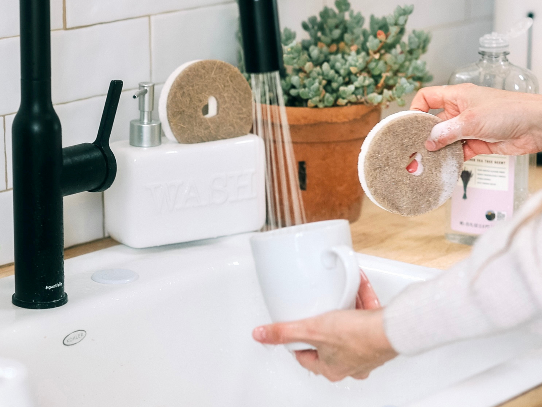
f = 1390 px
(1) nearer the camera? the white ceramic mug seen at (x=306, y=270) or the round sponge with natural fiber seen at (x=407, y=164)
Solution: The white ceramic mug is closer to the camera.
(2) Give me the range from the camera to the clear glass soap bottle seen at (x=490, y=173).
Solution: Approximately 4.9 feet.
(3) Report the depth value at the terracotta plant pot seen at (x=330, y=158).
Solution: Estimated at 5.0 feet.
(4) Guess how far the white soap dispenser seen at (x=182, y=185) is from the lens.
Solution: 4.6 feet.
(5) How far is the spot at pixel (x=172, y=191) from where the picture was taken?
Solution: 4.6 feet or so.
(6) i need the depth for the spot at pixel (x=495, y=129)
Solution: The depth is 4.6 feet.
